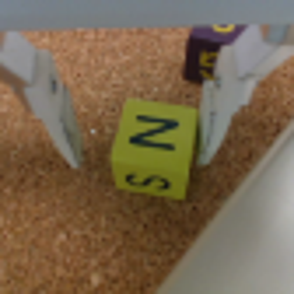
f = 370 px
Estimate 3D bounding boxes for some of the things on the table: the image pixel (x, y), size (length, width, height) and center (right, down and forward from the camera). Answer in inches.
1. yellow-green letter cube: [155, 141]; [1.4, 1.4, 1.4]; [0.2, 0.1, 7.1] in

